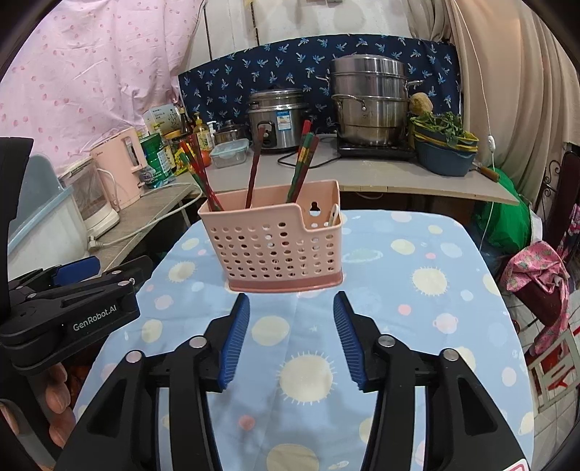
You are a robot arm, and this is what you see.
Is it the spot at pixel x=160, y=407 or the spot at pixel x=171, y=120 that's closer to the camera?
A: the spot at pixel x=171, y=120
B: the spot at pixel x=160, y=407
Answer:
B: the spot at pixel x=160, y=407
Tell me if the spot at pixel x=161, y=337 is nearer to the camera than 20 centimeters.
A: Yes
B: No
Answer:
B: No
How much depth separates the spot at pixel x=164, y=359 from the spot at pixel x=346, y=136?
A: 64 centimeters
B: 31 centimeters
Answer:
A: 64 centimeters
In this picture, how far from the camera is the spot at pixel x=290, y=323?
A: 7 centimeters
B: 3 centimeters
C: 29 centimeters
D: 14 centimeters
Answer:
C: 29 centimeters
